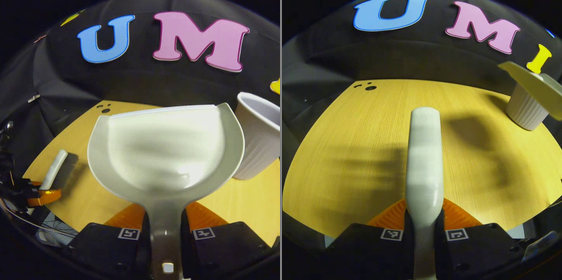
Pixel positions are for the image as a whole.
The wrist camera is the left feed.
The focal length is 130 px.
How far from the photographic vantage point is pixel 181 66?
40.6 cm

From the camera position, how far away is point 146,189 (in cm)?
14.7

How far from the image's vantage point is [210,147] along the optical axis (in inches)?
5.58

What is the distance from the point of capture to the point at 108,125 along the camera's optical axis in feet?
0.656

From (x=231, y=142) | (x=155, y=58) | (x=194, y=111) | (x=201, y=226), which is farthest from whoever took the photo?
(x=155, y=58)

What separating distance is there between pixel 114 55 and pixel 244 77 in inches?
22.56

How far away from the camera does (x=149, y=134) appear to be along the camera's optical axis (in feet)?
0.580

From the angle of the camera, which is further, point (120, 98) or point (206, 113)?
point (120, 98)

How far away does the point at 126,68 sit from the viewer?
0.504 m

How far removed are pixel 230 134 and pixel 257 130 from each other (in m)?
0.120

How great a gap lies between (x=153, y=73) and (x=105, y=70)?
0.261 m

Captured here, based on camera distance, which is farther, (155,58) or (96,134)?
(155,58)

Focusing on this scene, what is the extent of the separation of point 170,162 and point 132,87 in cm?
57.1

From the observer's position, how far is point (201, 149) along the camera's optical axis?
0.146 meters

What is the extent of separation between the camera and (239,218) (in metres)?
0.188

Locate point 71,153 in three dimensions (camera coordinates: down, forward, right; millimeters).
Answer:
(59, 458, -291)

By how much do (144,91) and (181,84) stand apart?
0.663 ft

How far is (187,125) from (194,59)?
402 millimetres

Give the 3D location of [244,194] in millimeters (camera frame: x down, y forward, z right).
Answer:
(193, 239, 306)

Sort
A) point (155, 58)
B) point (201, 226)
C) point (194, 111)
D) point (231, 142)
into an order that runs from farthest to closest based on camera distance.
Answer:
point (155, 58)
point (194, 111)
point (231, 142)
point (201, 226)

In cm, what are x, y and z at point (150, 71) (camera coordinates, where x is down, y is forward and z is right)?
(-34.8, 48.2, 3.2)

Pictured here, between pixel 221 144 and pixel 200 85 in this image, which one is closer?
pixel 221 144

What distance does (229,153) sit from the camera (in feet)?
0.387
